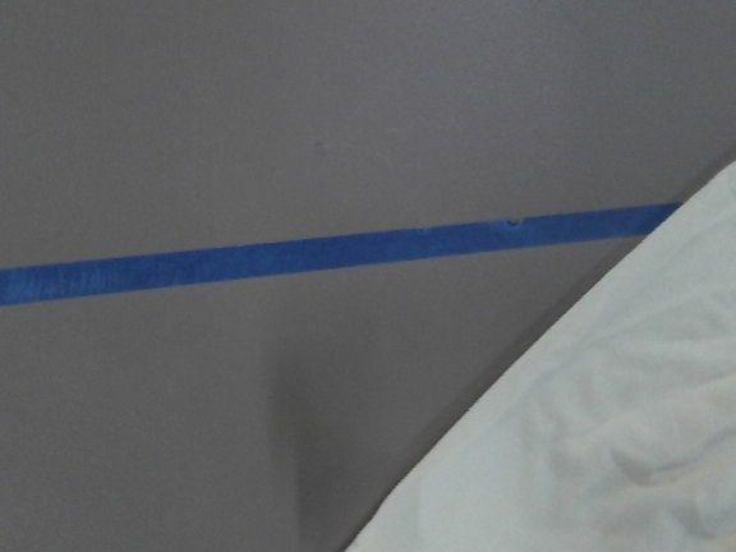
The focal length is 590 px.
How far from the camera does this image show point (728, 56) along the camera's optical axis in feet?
0.713

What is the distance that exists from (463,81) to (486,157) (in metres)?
0.026

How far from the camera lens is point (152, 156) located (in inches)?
6.74

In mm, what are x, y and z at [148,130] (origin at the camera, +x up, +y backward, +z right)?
(42, -172, -63)

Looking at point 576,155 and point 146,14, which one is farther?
point 576,155

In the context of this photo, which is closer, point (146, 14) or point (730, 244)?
point (146, 14)

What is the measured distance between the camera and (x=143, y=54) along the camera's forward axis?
0.173m

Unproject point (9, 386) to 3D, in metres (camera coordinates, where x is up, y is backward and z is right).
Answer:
(-0.030, -0.159, -0.096)

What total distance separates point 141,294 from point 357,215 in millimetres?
67

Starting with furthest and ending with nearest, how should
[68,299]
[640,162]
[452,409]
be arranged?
1. [640,162]
2. [452,409]
3. [68,299]

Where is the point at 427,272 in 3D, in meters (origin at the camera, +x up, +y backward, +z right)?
(0.001, -0.187, 0.019)

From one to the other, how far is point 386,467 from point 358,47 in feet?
0.426

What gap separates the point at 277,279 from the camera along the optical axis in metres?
0.176

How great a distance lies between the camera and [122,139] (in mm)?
170

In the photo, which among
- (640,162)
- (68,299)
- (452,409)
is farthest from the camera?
(640,162)

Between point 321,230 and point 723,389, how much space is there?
14.6 centimetres

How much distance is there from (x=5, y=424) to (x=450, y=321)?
0.129 meters

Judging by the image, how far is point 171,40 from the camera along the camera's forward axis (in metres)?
0.175

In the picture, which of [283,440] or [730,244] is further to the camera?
[730,244]

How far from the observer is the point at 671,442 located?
0.641 feet

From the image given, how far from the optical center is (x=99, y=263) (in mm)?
166

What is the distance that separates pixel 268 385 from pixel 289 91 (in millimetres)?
88

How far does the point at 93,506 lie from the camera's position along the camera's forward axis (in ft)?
0.528
